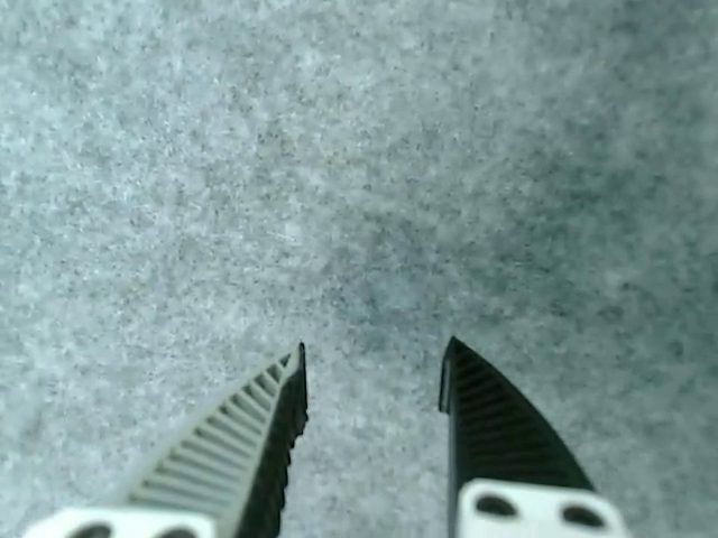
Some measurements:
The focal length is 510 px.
Query: Not the pixel distance, the real one: how far is the surface at [231, 342] from the surface at [405, 457] in centimetres? Round it. Format: JSON
Result: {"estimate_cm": 6}
Query: Depth order question: does the surface at [201, 139] come after the surface at [31, 513] going away from the camera? Format: JSON
Result: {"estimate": false}
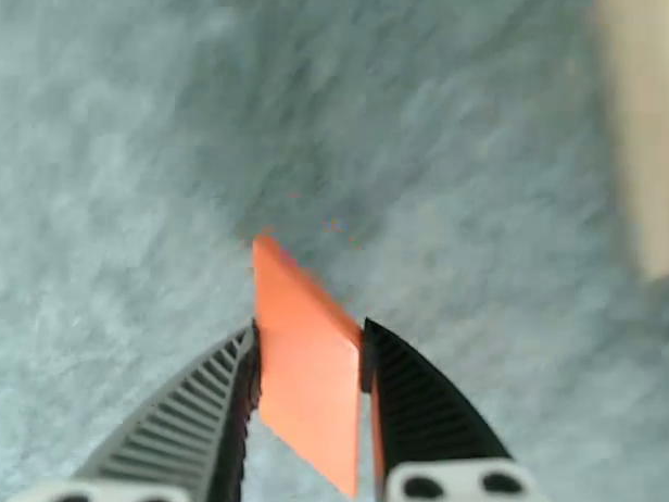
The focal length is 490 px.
Query: Not the pixel distance, the real one: how far is the surface at [445, 356] from the surface at [451, 247] in centimetres? Round it. Format: JSON
Result: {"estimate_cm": 4}
Query: Depth order question: does the surface at [156, 45] come after the surface at [451, 247] going away from the camera? Format: JSON
Result: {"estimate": false}
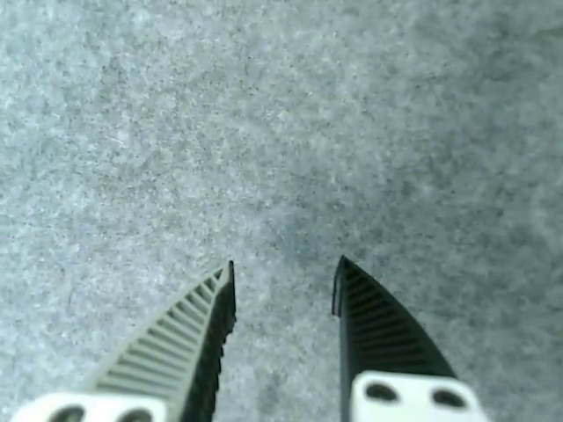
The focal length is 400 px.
Query: Not the pixel distance, the real one: how far is the surface at [546, 99] from the surface at [67, 229] in centimetres? Round it. Format: JSON
Result: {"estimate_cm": 17}
Query: Depth order question: does the surface at [399, 401] come after the surface at [546, 99] going away from the camera? Format: JSON
Result: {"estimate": false}
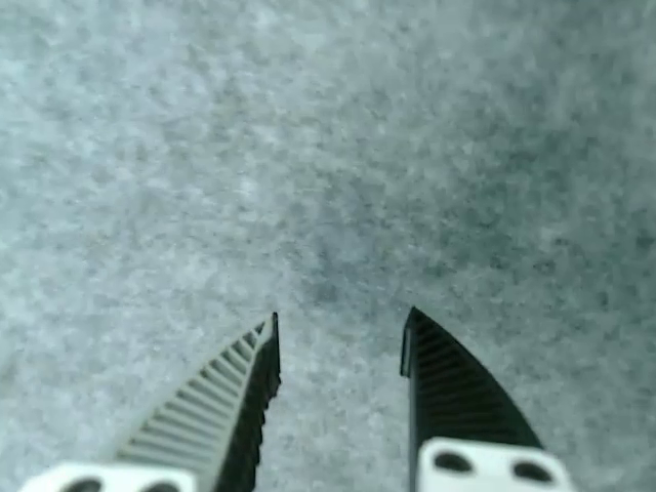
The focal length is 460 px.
Query: Not the pixel distance, the real one: how far is the surface at [412, 79] from the surface at [513, 450] in centimetres? Round it. Format: JSON
Result: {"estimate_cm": 8}
Query: Depth order question: does the surface at [513, 450] come after the surface at [416, 41] going away from the camera? Format: JSON
Result: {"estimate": false}
